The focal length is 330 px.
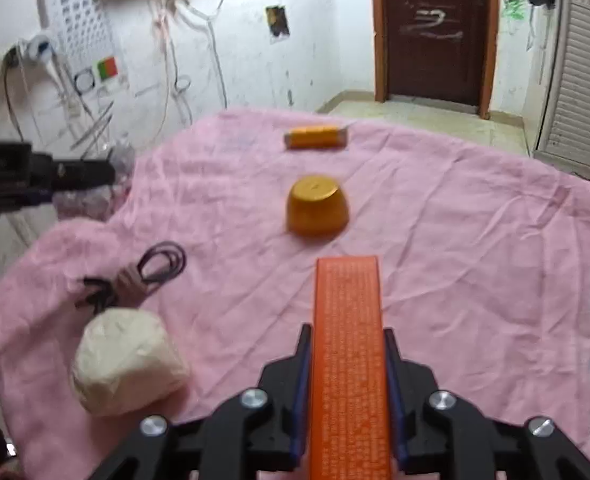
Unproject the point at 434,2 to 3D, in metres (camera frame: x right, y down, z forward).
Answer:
(0.926, -1.772, 1.779)

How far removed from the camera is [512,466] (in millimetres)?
52

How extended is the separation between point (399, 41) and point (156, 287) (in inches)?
102.22

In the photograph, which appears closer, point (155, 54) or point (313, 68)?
point (155, 54)

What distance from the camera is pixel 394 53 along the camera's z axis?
2.176 metres

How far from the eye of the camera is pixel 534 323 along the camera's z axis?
0.129m

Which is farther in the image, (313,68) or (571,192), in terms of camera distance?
(313,68)

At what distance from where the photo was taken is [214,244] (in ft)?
0.703

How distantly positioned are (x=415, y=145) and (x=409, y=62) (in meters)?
2.428

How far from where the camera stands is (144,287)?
7.48 inches

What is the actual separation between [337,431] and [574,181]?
0.259 metres

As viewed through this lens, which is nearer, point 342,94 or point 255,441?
point 255,441

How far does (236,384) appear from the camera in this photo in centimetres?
13.8

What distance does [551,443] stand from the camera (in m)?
0.046

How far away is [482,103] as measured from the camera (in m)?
2.022

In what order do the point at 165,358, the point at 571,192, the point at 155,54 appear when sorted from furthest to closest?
the point at 155,54
the point at 571,192
the point at 165,358

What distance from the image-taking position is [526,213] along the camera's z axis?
0.608 ft

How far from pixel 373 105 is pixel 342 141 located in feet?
7.863

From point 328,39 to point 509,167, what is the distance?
2389 millimetres

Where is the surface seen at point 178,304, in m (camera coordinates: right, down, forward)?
(-0.068, 0.036, 0.180)

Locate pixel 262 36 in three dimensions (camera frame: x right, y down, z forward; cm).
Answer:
(-21.0, -108.8, 151.7)

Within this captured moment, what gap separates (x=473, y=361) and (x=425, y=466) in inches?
3.24

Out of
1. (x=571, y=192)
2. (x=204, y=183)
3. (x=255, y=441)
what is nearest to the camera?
(x=255, y=441)
